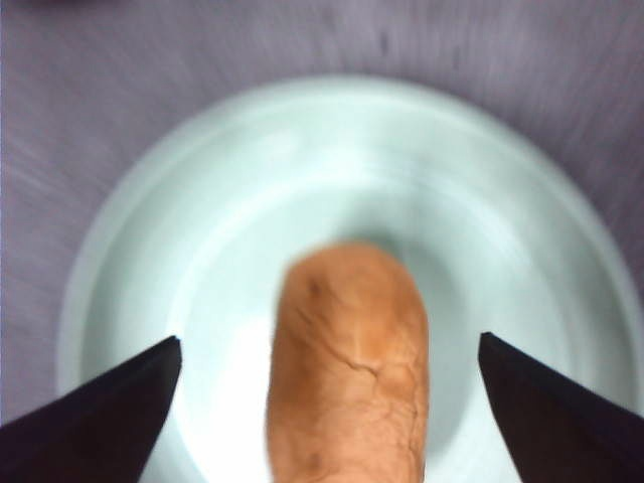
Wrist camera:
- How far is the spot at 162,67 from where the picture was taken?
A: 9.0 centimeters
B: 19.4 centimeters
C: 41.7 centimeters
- B
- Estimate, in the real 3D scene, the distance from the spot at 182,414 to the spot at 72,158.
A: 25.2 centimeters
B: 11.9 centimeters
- B
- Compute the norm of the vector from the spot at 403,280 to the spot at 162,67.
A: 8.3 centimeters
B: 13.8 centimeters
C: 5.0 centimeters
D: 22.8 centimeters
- B
